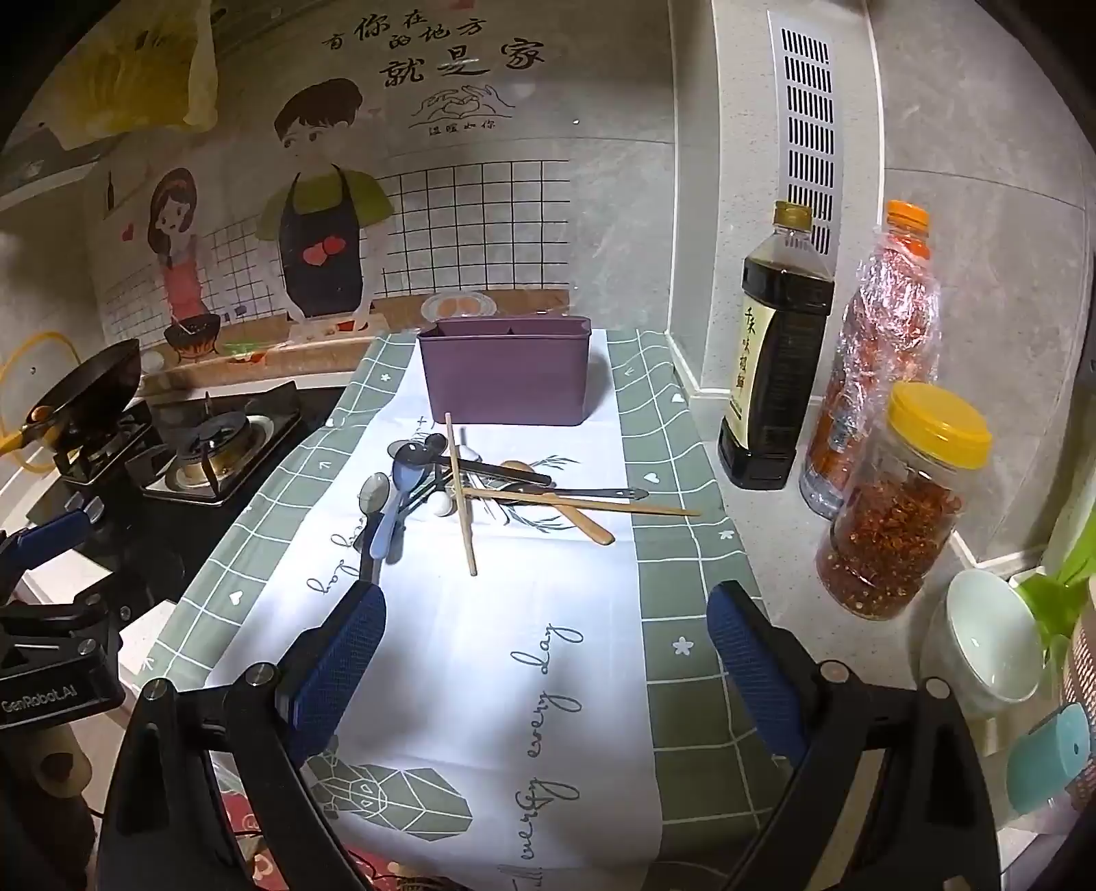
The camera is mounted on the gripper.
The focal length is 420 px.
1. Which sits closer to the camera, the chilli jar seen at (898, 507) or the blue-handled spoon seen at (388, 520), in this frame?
The chilli jar.
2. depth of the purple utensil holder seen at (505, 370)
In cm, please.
Approximately 44 cm.
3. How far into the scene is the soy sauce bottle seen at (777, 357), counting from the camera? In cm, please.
Approximately 30 cm.
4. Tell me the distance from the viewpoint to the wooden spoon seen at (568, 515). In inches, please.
Approximately 14 in.
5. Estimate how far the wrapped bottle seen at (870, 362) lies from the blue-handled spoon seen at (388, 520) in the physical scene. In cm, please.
Approximately 40 cm.
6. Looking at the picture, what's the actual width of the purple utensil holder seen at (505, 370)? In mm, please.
Approximately 180 mm.
